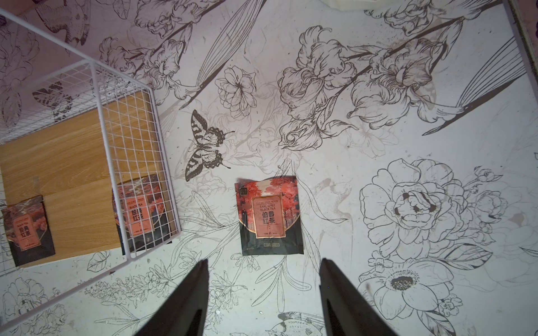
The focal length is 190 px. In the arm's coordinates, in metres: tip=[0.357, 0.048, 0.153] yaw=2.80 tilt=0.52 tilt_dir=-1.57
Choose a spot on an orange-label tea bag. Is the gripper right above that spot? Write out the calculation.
Orange-label tea bag: at (139, 221)
Going straight down, the gripper lands at: (287, 211)
Gap right in the image ≈ -0.197 m
Gap up in the image ≈ -0.017 m
Image right, in the arm's axes = (cos(yaw), sin(yaw)) = (cos(2.80), sin(2.80)) = (-0.942, 0.335)
Image up, in the arm's axes = (-sin(yaw), cos(yaw)) = (-0.335, -0.942)
Move = gap right × image right + gap up × image up = -0.197 × (-0.942, 0.335) + (-0.017) × (-0.335, -0.942) = (0.191, -0.050) m
Goal = tip + move = (0.357, 0.048) + (0.191, -0.050) = (0.548, -0.002) m
Distance to move = √(0.191² + (-0.050)²) = 0.197 m
Lined up (within 0.02 m)? 0.197 ≥ 0.02, so no
